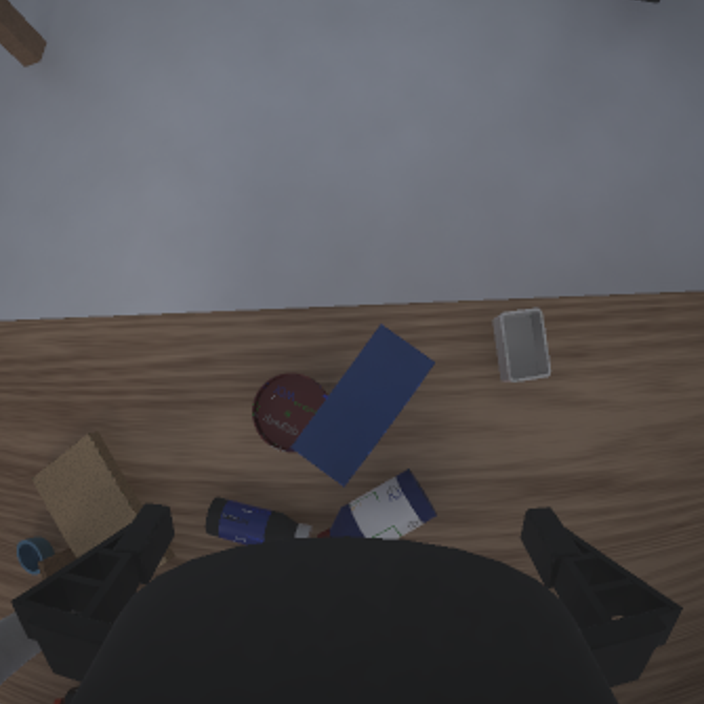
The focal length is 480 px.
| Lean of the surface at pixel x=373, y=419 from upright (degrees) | 90 |
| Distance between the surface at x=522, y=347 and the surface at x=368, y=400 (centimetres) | 29.8 |
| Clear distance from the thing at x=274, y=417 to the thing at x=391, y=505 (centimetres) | 6.9 |
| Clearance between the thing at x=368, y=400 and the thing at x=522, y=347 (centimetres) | 9.4 |
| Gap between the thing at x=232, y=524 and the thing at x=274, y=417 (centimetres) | 6.5 |
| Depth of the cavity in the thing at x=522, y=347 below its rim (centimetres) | 3.3 |
